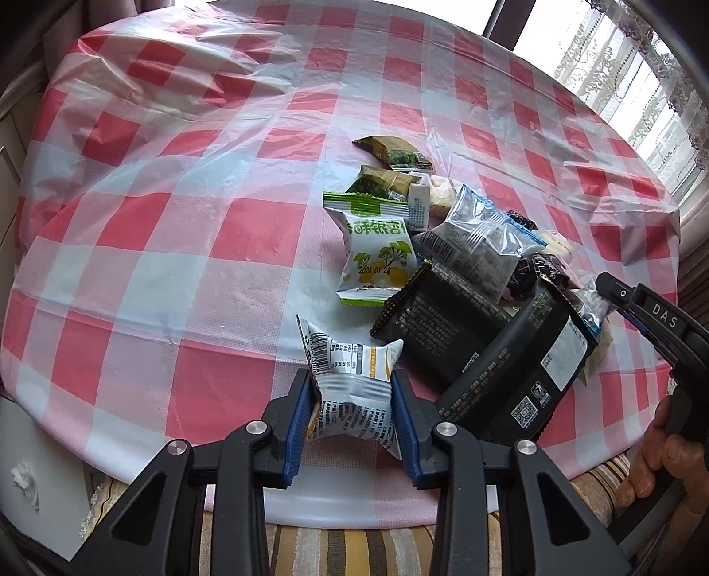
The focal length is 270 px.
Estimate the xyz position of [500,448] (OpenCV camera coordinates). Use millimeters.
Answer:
(46, 44, 66)

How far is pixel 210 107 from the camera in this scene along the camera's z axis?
0.759 feet

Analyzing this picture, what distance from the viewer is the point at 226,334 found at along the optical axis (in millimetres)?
139

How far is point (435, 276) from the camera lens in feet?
0.48

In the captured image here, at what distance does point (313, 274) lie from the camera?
0.16 meters

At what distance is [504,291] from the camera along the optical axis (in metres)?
0.17

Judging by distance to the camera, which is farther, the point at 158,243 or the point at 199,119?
the point at 199,119

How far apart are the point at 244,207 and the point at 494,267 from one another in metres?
0.17

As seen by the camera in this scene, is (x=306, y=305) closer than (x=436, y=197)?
Yes

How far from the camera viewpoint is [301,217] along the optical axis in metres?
0.18

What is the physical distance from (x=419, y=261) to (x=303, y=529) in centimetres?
16.1

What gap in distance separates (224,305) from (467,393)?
139 millimetres

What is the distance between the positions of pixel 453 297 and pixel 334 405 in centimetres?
8.7

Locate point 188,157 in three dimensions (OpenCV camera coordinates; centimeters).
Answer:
(-15.0, -13.9, 19.5)

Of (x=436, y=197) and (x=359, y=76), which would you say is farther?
(x=359, y=76)

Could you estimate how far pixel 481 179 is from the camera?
0.25 meters

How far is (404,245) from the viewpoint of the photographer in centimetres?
15.3
